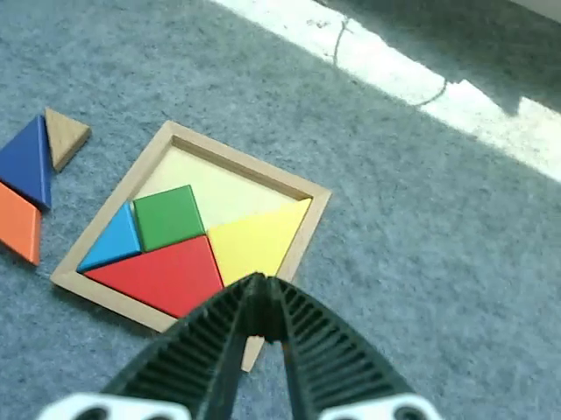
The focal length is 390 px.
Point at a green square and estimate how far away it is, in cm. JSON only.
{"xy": [168, 218], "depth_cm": 22.8}
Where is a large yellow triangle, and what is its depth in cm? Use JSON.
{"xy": [252, 244], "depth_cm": 22.9}
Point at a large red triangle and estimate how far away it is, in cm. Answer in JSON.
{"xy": [173, 277], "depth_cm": 21.6}
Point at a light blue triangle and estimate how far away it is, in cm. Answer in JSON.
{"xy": [117, 242], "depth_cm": 22.0}
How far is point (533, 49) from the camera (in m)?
0.345
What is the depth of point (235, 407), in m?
0.201
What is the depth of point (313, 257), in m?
0.240
